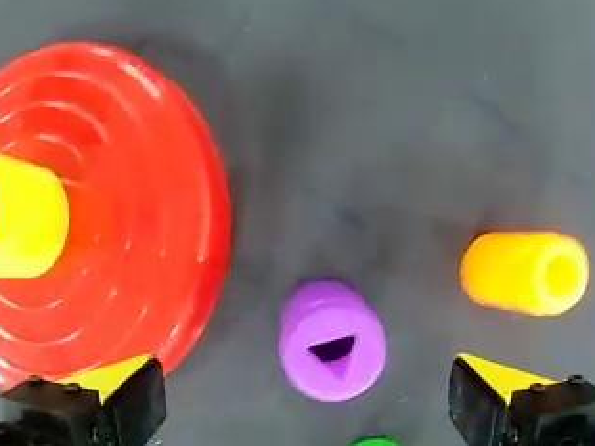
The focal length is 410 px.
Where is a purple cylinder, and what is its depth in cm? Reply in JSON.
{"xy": [331, 337], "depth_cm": 11.5}
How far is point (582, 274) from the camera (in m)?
0.12
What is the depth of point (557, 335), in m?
0.17
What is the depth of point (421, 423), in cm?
16.6
